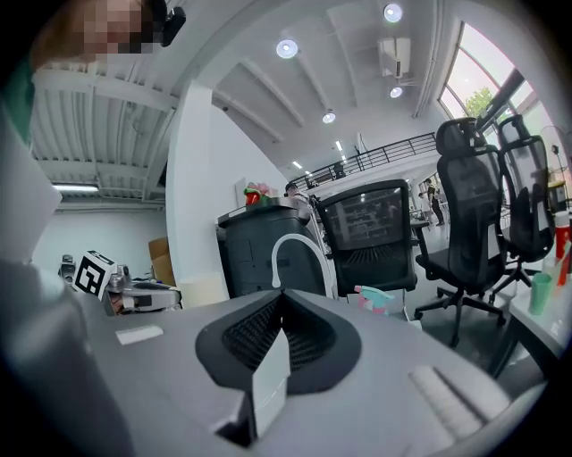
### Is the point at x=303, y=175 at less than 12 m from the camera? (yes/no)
Yes

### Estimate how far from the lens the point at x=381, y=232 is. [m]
0.66

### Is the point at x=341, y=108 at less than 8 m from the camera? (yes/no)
Yes

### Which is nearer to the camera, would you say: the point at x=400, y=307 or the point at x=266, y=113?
point at x=400, y=307

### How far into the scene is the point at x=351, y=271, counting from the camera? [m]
0.74

